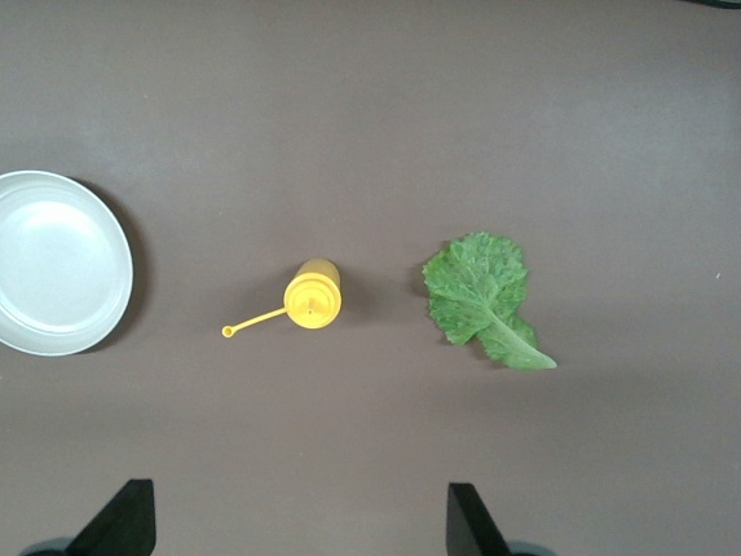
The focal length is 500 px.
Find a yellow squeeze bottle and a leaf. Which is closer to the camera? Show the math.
Yellow squeeze bottle: pixel (313, 291), depth ≈ 40.7 cm
Leaf: pixel (477, 277), depth ≈ 53.6 cm
Comparison: 40.7 < 53.6
Closer: yellow squeeze bottle
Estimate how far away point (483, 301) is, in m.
0.535
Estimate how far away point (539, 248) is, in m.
0.548
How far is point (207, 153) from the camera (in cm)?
53.2
